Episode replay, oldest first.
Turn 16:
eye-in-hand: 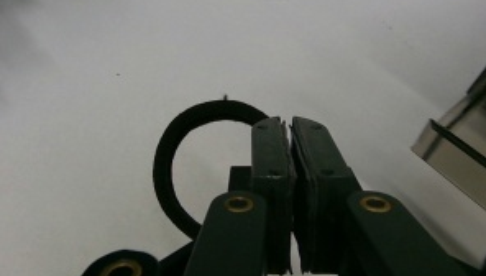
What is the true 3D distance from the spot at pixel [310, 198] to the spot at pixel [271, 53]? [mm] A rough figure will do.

170 mm

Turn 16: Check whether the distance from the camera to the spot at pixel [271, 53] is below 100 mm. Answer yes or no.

no

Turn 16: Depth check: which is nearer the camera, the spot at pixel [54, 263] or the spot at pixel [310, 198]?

the spot at pixel [310, 198]

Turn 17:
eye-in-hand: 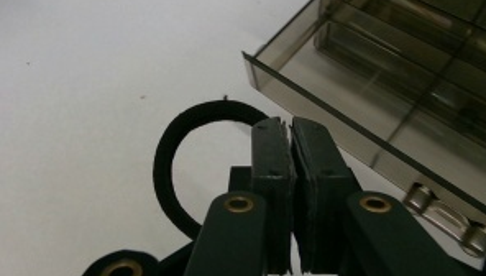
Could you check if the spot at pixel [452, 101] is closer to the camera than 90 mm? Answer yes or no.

no

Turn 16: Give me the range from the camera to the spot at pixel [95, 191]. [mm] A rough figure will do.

203 mm

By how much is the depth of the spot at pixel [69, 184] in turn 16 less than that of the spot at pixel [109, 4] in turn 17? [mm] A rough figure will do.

90 mm

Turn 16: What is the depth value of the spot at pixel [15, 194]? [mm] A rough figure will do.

209 mm

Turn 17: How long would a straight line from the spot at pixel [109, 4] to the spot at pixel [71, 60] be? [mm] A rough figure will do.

62 mm

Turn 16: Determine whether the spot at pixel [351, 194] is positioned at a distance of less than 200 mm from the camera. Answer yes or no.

yes

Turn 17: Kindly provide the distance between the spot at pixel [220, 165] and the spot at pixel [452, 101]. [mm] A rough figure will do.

142 mm

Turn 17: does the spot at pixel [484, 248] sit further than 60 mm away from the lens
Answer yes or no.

yes

